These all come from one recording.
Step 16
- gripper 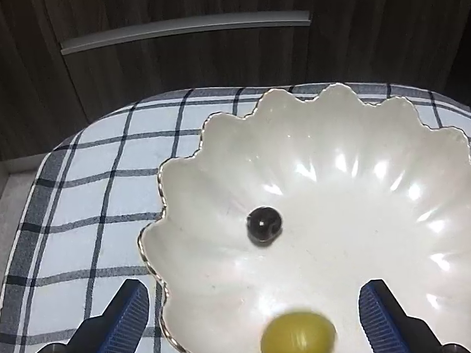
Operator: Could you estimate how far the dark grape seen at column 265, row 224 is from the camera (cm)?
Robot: 26.0 centimetres
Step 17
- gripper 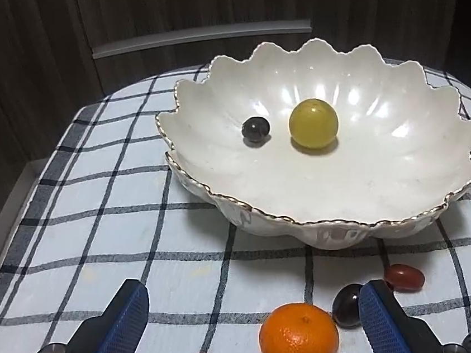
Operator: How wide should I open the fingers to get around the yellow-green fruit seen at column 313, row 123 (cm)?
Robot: 4.7 centimetres
